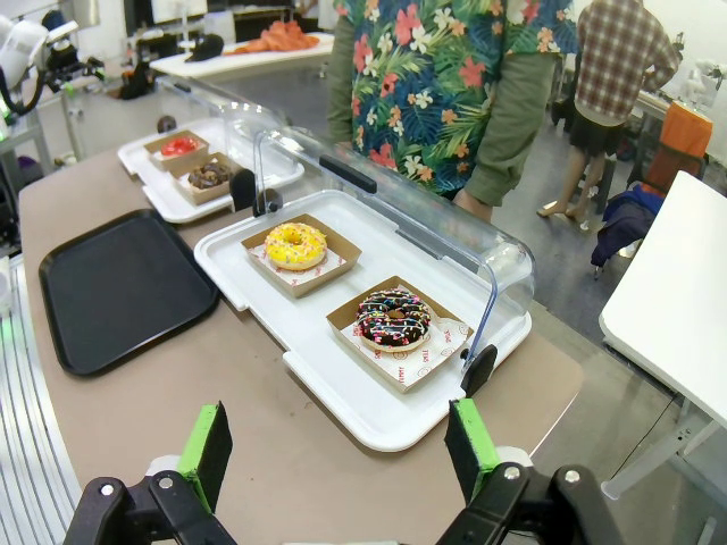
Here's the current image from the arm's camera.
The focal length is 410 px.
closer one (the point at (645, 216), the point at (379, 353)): the point at (379, 353)
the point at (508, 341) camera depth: 49.5 centimetres
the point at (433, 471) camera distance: 38.6 centimetres
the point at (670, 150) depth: 122.3 centimetres
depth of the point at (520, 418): 44.7 centimetres
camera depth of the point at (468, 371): 43.4 centimetres
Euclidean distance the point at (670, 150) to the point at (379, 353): 152.7 centimetres
